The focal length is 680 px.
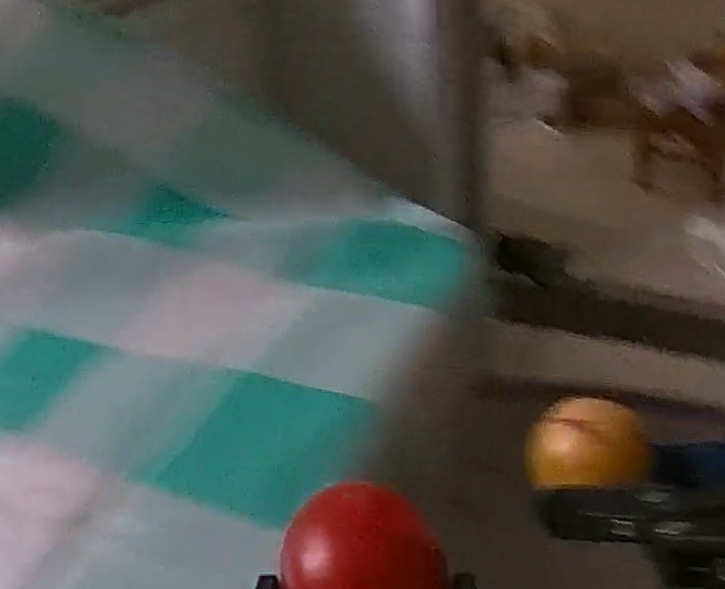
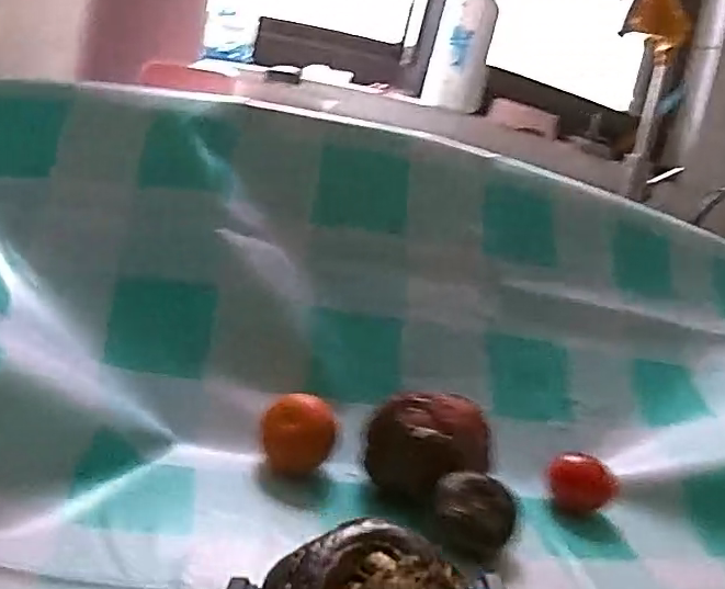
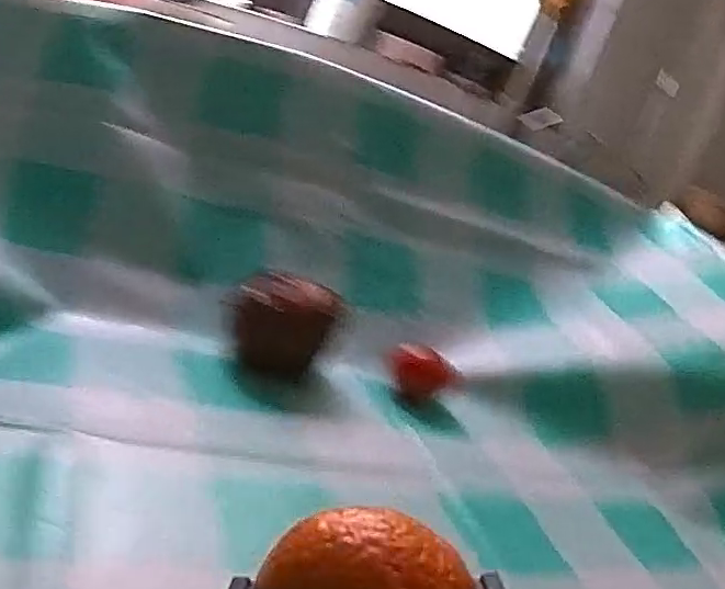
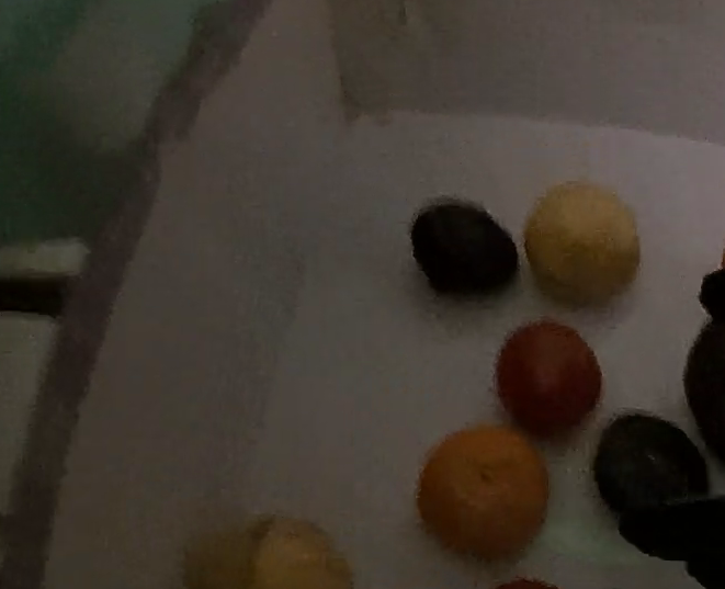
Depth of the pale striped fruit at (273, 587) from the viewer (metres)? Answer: 0.163 meters
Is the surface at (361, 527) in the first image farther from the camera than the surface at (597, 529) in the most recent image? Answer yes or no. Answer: No
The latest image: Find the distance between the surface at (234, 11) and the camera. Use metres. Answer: 0.176 meters
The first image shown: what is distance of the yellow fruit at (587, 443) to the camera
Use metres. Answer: 0.212 meters
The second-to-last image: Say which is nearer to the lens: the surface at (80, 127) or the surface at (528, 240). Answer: The surface at (80, 127)
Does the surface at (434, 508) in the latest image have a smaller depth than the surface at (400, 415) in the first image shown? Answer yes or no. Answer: Yes
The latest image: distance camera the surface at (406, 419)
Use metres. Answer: 0.222 meters
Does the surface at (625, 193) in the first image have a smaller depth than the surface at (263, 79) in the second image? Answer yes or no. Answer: No
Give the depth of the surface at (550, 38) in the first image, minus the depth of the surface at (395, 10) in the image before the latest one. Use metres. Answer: 1.260 meters
